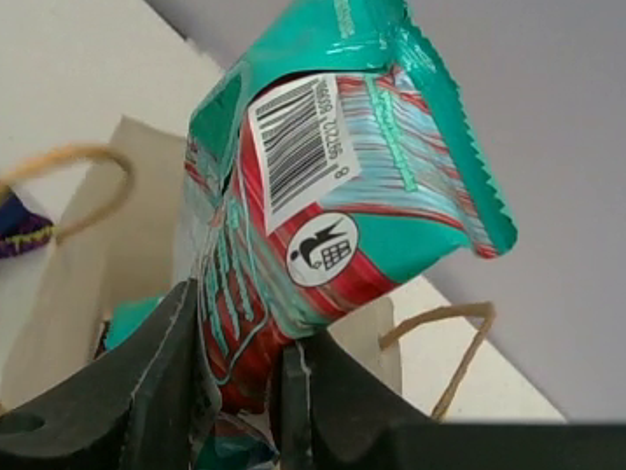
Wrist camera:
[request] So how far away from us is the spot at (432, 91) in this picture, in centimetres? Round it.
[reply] about 11 centimetres
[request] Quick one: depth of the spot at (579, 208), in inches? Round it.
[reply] about 19 inches
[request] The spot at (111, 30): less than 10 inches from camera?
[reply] no
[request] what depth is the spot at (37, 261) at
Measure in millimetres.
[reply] about 523 millimetres
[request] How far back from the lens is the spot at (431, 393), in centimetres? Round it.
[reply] about 58 centimetres
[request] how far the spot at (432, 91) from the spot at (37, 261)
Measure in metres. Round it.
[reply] about 0.48 metres
